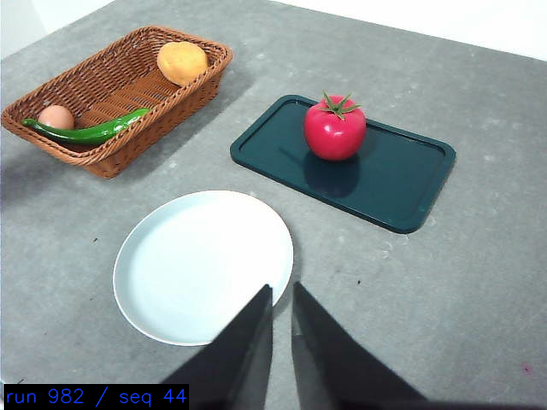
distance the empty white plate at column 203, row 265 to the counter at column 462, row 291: 26.5 cm
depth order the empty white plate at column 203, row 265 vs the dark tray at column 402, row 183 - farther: the dark tray
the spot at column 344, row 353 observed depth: 8.0 cm
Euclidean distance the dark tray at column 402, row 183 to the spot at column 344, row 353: 42.1 cm
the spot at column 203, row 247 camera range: 42.6 cm
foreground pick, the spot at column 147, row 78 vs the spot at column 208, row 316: the spot at column 208, row 316
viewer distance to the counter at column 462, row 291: 38.5 cm
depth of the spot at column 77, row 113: 58.1 cm
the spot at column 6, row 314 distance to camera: 39.0 cm
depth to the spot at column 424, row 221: 44.0 cm
